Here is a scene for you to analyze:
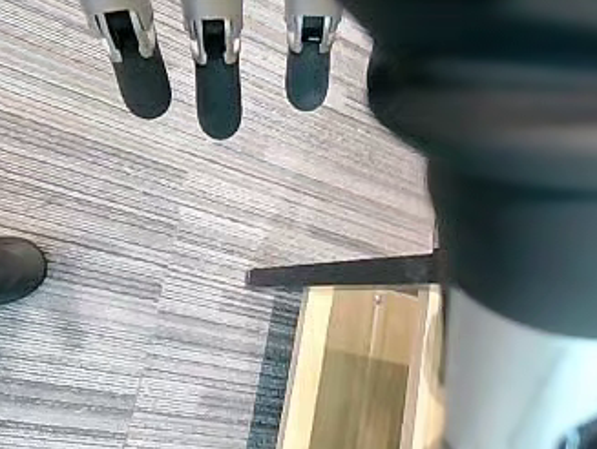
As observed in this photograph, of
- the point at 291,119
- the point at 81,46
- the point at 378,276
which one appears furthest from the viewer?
the point at 291,119

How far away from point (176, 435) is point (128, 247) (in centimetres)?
20.5

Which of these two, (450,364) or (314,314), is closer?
(450,364)

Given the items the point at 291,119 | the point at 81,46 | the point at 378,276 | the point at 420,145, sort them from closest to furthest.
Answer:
the point at 420,145
the point at 378,276
the point at 81,46
the point at 291,119

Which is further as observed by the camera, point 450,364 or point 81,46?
point 81,46

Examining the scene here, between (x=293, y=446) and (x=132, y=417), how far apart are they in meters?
0.17

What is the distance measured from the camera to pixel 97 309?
545 millimetres

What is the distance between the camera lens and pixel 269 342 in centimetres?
64.8

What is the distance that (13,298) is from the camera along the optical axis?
0.48 meters

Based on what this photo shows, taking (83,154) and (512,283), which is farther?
(83,154)

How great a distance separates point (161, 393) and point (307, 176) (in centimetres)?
31.2

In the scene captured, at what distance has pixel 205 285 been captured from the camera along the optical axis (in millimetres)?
611

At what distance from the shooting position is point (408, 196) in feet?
2.58

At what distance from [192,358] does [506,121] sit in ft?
1.90

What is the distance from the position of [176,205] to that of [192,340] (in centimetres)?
15.0

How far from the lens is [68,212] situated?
53.7 centimetres

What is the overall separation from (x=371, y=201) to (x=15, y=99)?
0.45 m

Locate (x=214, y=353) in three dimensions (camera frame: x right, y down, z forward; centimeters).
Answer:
(-9.4, 14.3, 61.1)

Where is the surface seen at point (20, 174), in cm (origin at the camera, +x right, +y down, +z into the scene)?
(-27.3, -5.0, 51.6)

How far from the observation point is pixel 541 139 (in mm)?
55

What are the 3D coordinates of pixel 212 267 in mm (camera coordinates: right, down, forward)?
(-98, 48, 619)

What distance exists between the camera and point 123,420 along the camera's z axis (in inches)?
21.65

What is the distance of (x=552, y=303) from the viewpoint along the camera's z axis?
64 millimetres
